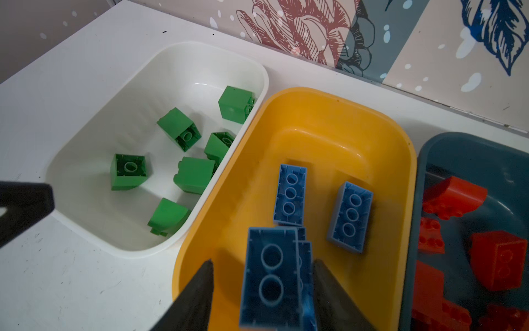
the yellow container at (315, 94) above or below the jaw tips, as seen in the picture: above
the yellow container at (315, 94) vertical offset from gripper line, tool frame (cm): 5.6 up
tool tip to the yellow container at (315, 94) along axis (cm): 16.4
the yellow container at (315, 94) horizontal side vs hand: right
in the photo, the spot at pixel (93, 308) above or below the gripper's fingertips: below
